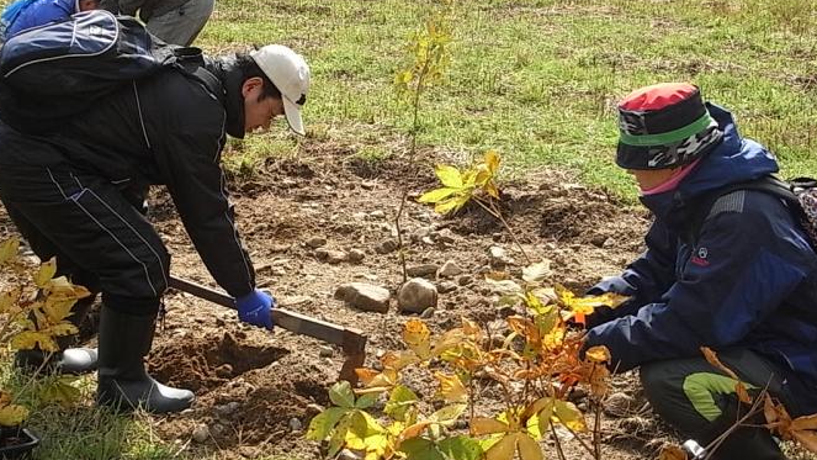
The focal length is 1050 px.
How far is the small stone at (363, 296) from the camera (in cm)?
409.8
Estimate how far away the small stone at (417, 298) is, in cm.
408.2
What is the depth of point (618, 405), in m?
3.383
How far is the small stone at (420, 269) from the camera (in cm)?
442.6
